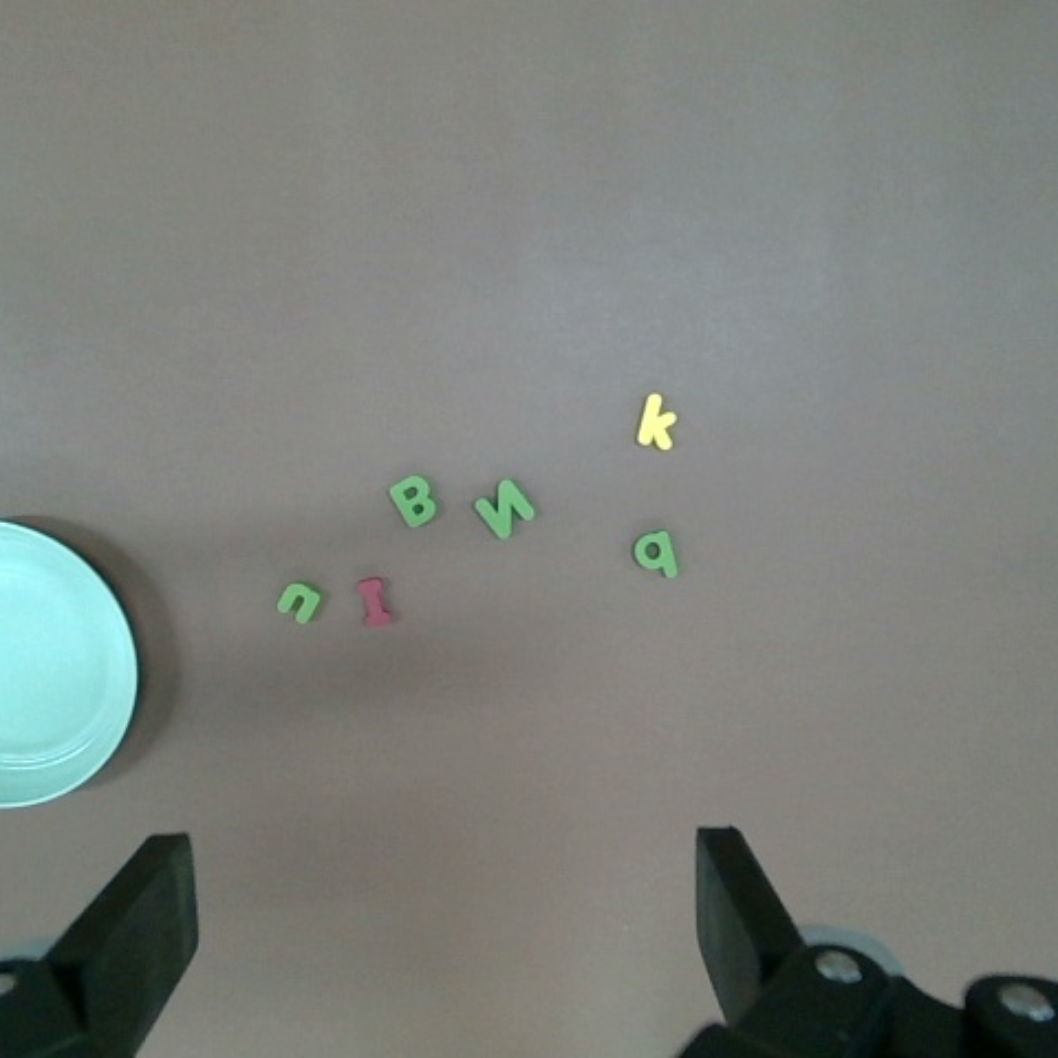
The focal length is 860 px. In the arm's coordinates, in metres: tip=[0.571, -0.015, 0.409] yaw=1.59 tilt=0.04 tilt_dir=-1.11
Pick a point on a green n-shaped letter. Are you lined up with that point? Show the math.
Green n-shaped letter: pixel (494, 512)
Going straight down, the gripper lands at: (501, 540)
Error right in the picture ≈ -0.004 m
Error up in the picture ≈ 0.019 m
Picture right, in the arm's axes = (cos(yaw), sin(yaw)) = (cos(1.59), sin(1.59)) = (-0.019, 1.000)
Picture up, in the arm's axes = (-sin(yaw), cos(yaw)) = (-1.000, -0.019)
Move = error right × picture right + error up × picture up = -0.004 × (-0.019, 1.000) + 0.019 × (-1.000, -0.019) = (-0.019, -0.004) m
Target = tip + move = (0.571, -0.015) + (-0.019, -0.004) = (0.552, -0.019) m
Length of the move = √((-0.019)² + (-0.004)²) = 0.019 m
Lined up (within 0.02 m)? 0.019 < 0.02, so yes
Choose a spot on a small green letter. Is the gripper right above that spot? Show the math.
Small green letter: pixel (653, 549)
Going straight down, the gripper lands at: (501, 540)
Error right in the picture ≈ 0.103 m
Error up in the picture ≈ -0.007 m
Picture right, in the arm's axes = (cos(yaw), sin(yaw)) = (cos(1.59), sin(1.59)) = (-0.019, 1.000)
Picture up, in the arm's axes = (-sin(yaw), cos(yaw)) = (-1.000, -0.019)
Move = error right × picture right + error up × picture up = 0.103 × (-0.019, 1.000) + (-0.007) × (-1.000, -0.019) = (0.005, 0.103) m
Target = tip + move = (0.571, -0.015) + (0.005, 0.103) = (0.576, 0.088) m
Length of the move = √(0.005² + 0.103²) = 0.103 m
Lined up (within 0.02 m)? 0.103 ≥ 0.02, so no
